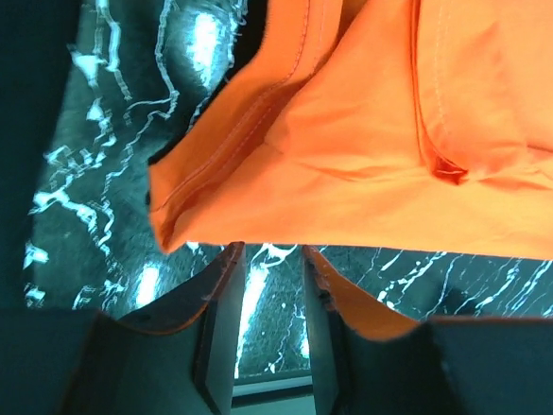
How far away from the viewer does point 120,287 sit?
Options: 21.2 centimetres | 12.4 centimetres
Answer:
21.2 centimetres
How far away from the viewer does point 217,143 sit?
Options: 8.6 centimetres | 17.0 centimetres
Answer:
17.0 centimetres
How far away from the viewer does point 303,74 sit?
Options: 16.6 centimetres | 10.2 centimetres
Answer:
16.6 centimetres
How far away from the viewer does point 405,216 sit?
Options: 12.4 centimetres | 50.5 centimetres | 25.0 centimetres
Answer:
25.0 centimetres
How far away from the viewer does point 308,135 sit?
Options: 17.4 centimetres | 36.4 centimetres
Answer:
17.4 centimetres
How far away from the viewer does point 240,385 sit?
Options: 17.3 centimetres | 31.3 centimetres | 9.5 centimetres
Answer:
31.3 centimetres
